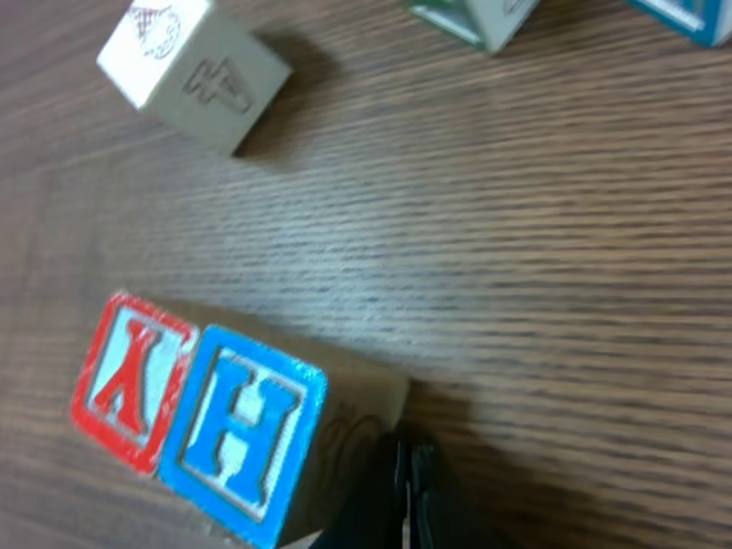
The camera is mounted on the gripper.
**Question:** I'd like to know which is nearer the camera: the surface at x=104, y=269 or the surface at x=330, y=46.
**Answer:** the surface at x=330, y=46

**Question:** Under 20 centimetres from the camera, the surface at x=435, y=209?
**Answer:** yes

**Question:** How far is it from the surface at x=435, y=209 over to the surface at x=500, y=243?
**Answer:** 1.7 centimetres

